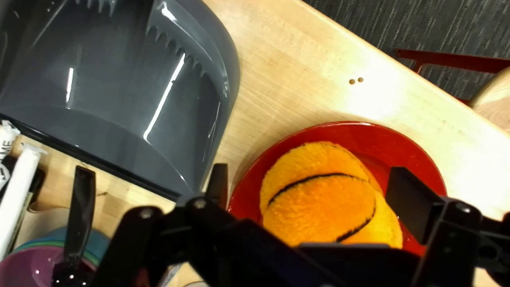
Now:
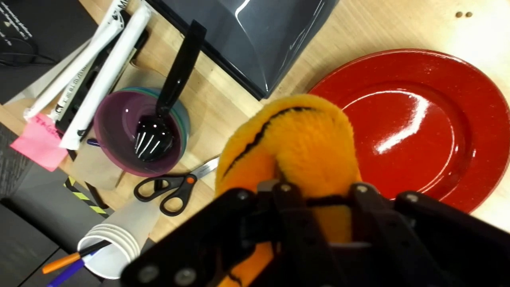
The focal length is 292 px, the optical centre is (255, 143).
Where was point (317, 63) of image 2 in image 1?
[236, 155]
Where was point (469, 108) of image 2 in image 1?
[393, 162]
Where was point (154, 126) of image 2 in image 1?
[71, 277]
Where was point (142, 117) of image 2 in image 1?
[54, 269]
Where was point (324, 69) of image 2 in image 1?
[245, 160]
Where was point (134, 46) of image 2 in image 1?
[29, 190]
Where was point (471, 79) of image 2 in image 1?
[384, 137]
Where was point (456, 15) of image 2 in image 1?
[350, 82]
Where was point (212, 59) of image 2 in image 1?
[124, 179]
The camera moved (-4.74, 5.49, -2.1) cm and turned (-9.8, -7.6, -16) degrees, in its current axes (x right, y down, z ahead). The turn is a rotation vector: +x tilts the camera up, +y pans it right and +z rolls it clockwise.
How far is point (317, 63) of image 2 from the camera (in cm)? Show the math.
Match in image 1: (236, 155)
Lens distortion: small
Corrected for the turn = (236, 155) rotated by (9.8, 7.6, 16) degrees = (279, 105)
Disparity in y = 105 − 63 = 42 px
Pixels from centre = 105 − 143 = -38 px
Depth = (focal length × move down − pixels from centre × move ahead) ÷ disparity = (292 × 5.49 − (-38) × (-2.1)) ÷ 42 = (1603.08 − 79.8) ÷ 42 = 1523.28 ÷ 42 = 36.3 cm
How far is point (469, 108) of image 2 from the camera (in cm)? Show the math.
Match in image 1: (393, 162)
Lens distortion: small
Corrected for the turn = (393, 162) rotated by (9.8, 7.6, 16) degrees = (438, 158)
Disparity in y = 158 − 108 = 50 px
Pixels from centre = 158 − 143 = 15 px
Depth = (focal length × move down − pixels from centre × move ahead) ÷ disparity = (292 × 5.49 − 15 × (-2.1)) ÷ 50 = (1603.08 − (-31.5)) ÷ 50 = 1634.58 ÷ 50 = 32.7 cm
